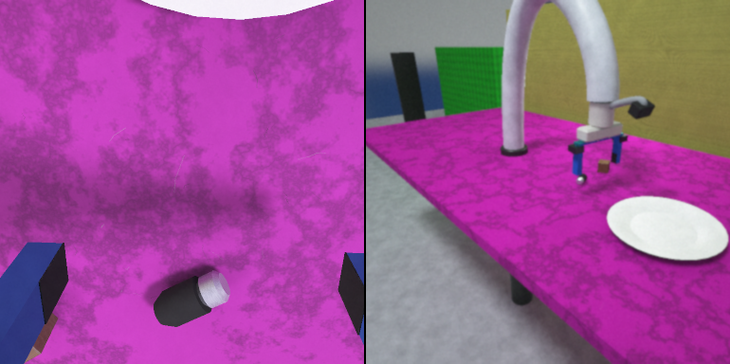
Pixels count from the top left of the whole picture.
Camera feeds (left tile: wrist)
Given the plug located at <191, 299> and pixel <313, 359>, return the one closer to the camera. The plug located at <191, 299>
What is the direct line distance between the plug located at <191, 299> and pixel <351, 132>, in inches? 4.6 in
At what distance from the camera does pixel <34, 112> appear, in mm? 209 mm
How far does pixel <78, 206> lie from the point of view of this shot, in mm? 229 mm
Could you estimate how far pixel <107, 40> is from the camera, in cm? 19.3 cm
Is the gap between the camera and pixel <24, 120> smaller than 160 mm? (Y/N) N
